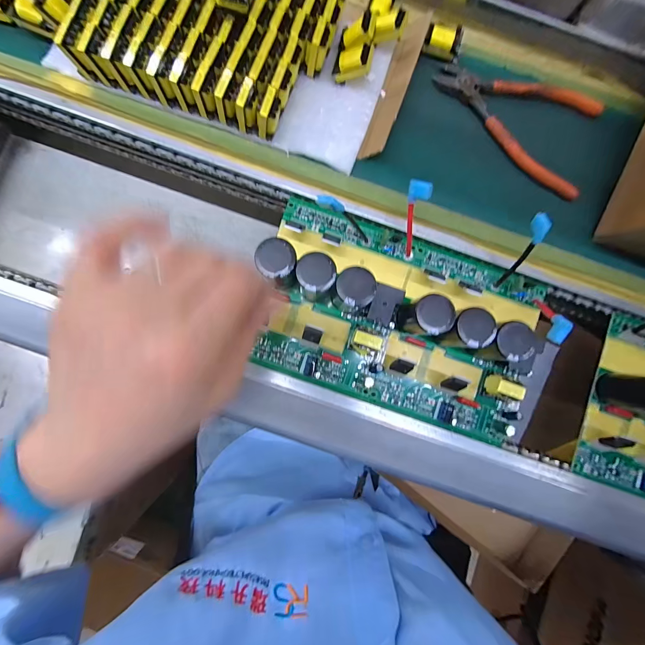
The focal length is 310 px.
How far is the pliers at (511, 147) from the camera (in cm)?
26.9
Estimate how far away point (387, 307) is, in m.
0.218
